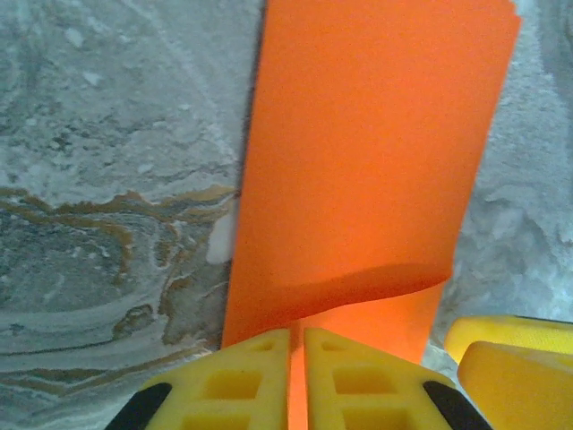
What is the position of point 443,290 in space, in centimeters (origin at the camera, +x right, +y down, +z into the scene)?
(6.6, 3.2, 15.1)

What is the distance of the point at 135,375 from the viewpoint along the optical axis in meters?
0.087

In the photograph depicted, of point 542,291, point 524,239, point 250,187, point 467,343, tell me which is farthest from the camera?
point 542,291

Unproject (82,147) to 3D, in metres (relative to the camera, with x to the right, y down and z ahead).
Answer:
(-0.040, -0.013, 0.067)

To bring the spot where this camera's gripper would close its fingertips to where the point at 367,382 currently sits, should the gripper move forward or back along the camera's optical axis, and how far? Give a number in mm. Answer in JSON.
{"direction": "back", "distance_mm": 22}

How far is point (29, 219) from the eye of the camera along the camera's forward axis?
0.217ft

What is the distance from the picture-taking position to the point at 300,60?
85 mm

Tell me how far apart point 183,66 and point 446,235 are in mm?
112

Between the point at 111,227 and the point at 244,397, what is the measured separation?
0.148 feet

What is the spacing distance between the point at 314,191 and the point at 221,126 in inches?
1.25

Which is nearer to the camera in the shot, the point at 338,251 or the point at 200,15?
the point at 200,15

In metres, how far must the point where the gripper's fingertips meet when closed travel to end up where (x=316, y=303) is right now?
0.020

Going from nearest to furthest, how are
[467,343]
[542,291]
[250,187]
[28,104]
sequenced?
1. [28,104]
2. [250,187]
3. [467,343]
4. [542,291]

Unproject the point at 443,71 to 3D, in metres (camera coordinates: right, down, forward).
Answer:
(0.049, -0.046, 0.111)

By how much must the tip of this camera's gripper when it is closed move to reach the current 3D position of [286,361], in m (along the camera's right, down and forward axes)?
(-0.002, -0.005, -0.021)

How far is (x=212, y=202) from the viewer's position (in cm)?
8.4

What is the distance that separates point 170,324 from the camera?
88 millimetres

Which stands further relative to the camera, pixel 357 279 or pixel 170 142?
pixel 357 279

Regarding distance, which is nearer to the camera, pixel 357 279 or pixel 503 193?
pixel 357 279

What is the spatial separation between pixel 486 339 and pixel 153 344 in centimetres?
12.9

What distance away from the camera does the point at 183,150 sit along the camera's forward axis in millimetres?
77

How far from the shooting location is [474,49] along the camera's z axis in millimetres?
116

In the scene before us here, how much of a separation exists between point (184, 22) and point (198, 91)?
0.013 metres

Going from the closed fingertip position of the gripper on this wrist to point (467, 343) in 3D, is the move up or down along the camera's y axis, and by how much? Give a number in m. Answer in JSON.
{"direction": "down", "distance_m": 0.019}

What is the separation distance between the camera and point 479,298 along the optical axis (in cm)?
17.0

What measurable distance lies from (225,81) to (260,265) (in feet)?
0.156

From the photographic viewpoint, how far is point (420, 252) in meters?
0.131
